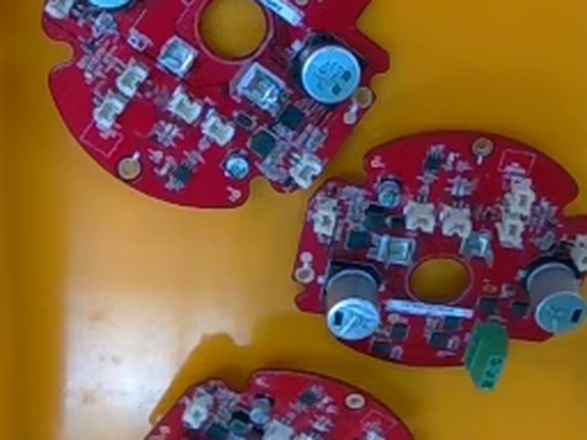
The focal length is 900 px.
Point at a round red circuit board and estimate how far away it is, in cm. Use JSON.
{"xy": [498, 211], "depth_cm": 27.2}
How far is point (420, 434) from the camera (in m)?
0.313
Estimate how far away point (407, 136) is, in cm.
27.4
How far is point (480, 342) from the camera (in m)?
0.291
